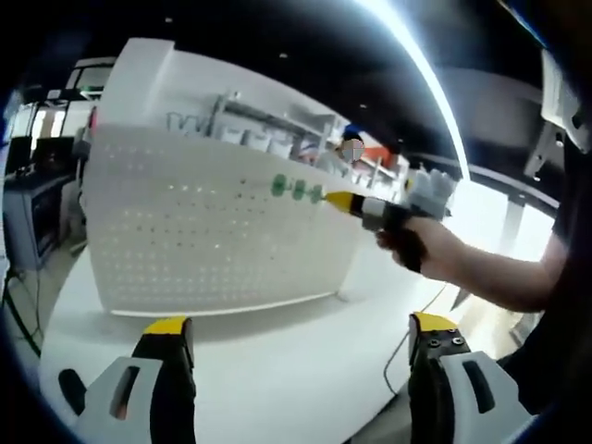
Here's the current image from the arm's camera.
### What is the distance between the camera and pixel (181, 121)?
1965 mm

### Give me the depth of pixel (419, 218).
230 mm

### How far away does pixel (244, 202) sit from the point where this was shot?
354 mm

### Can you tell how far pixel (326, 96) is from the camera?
2746 mm

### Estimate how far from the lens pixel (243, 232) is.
375 mm

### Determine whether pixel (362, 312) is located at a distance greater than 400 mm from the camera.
yes

